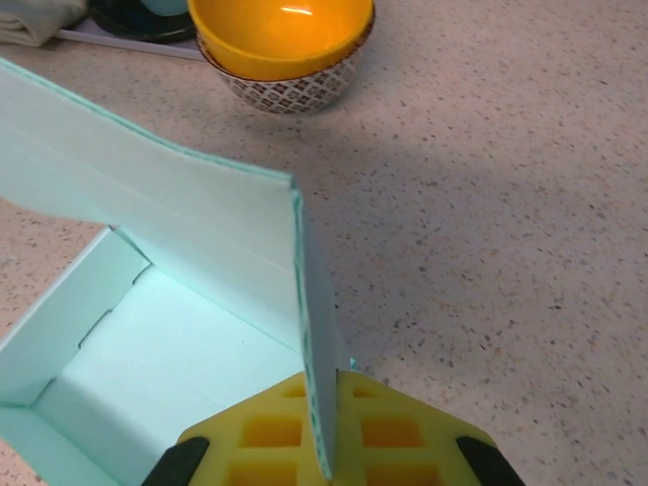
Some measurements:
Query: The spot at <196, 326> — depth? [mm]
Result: Approx. 219 mm.
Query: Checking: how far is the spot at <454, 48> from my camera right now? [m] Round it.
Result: Approx. 0.32 m.
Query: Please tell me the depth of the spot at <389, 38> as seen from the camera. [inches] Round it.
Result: Approx. 13 in.
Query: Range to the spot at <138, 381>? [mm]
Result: Approx. 207 mm.
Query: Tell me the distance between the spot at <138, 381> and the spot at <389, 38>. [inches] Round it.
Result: Approx. 12 in.
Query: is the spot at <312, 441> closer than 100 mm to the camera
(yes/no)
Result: Yes.
